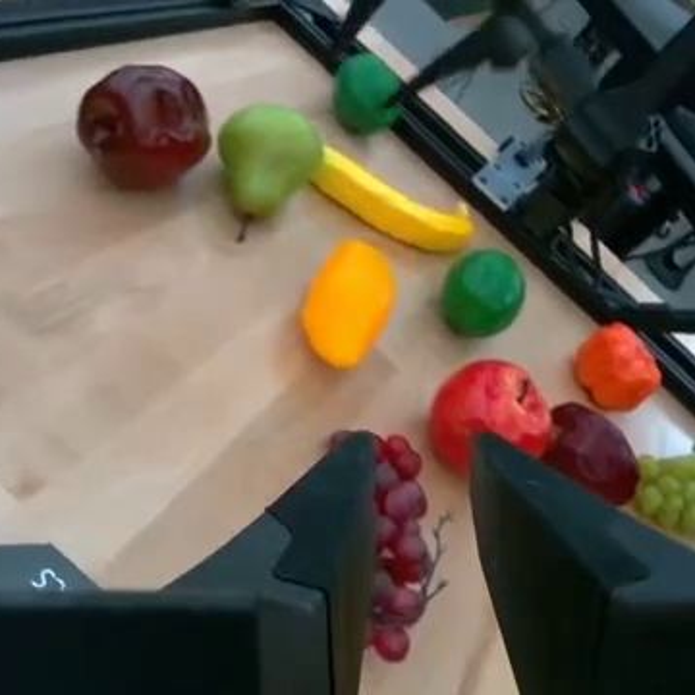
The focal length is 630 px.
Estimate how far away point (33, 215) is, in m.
0.370
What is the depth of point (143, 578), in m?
0.290
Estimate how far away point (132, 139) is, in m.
0.379
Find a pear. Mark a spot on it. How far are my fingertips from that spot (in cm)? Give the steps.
Where the fingertips would meet: pixel (420, 463), depth ≈ 11.0 cm
Pear: pixel (269, 136), depth ≈ 44.4 cm
Ahead = object depth − fingertip depth = 44.4 − 11.0 = 33.4 cm
Right of the fingertips ≈ -7.6 cm
Down from the fingertips ≈ -17.4 cm
Straight-line distance = √(ahead² + right² + down²) = √(33.4² + (-7.6)² + (-17.4)²) = 38.4 cm
